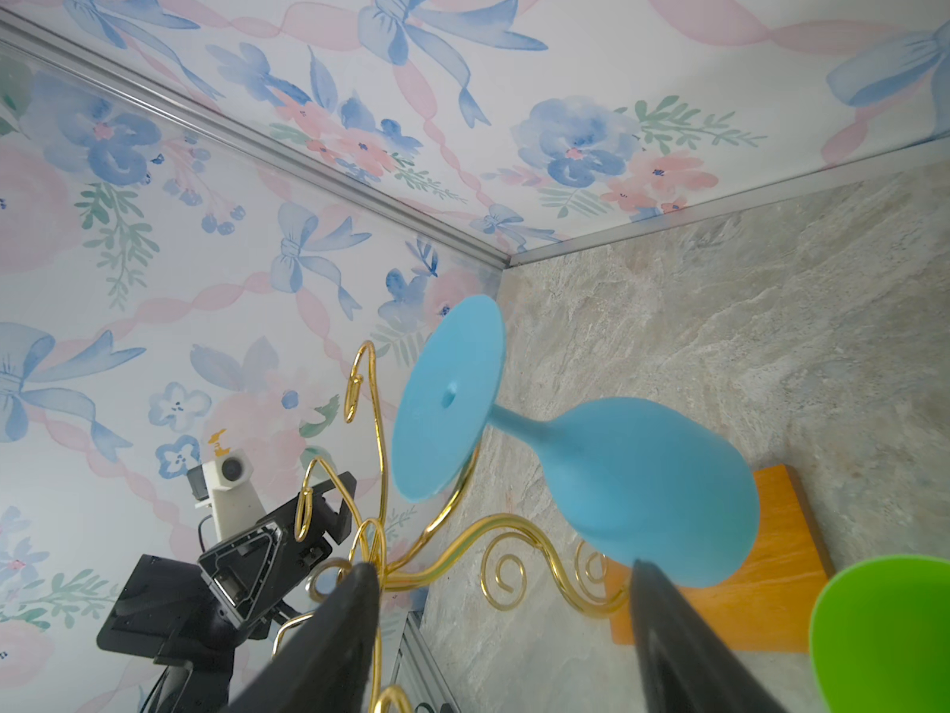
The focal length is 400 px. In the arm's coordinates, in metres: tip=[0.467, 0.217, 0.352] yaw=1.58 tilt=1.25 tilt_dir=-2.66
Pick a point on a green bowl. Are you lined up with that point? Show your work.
Green bowl: pixel (931, 634)
Where the gripper would land if it went straight down: (903, 598)
Gap right in the image ~ 0.024 m
Gap up in the image ~ -0.015 m
Image right, in the arm's axes = (cos(yaw), sin(yaw)) = (cos(1.58), sin(1.58)) = (-0.009, 1.000)
Image up, in the arm's axes = (-sin(yaw), cos(yaw)) = (-1.000, -0.009)
Move = gap right * image right + gap up * image up = 0.024 * (-0.009, 1.000) + (-0.015) * (-1.000, -0.009) = (0.015, 0.024) m
Goal = tip + move = (0.467, 0.217) + (0.015, 0.024) = (0.482, 0.241) m
Length of the move = sqrt(0.015**2 + 0.024**2) = 0.028 m
Lined up (within 0.02 m)? 0.028 >= 0.02, so no
